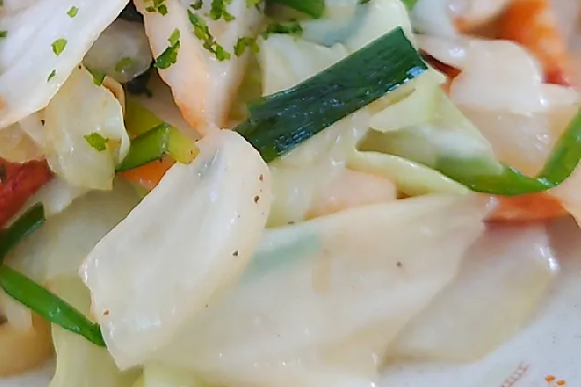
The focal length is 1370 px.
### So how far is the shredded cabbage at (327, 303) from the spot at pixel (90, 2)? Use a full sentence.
The direct distance between the shredded cabbage at (327, 303) and the spot at pixel (90, 2) works out to 62 mm.

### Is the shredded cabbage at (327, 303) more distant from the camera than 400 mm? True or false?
false

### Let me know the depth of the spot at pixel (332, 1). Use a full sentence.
From the lens, the spot at pixel (332, 1) is about 237 mm away.

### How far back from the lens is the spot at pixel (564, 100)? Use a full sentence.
The range from the camera to the spot at pixel (564, 100) is 238 mm.

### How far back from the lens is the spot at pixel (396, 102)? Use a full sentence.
In camera coordinates, the spot at pixel (396, 102) has a depth of 230 mm.

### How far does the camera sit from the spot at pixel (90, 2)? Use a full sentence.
The distance from the camera to the spot at pixel (90, 2) is 219 mm.

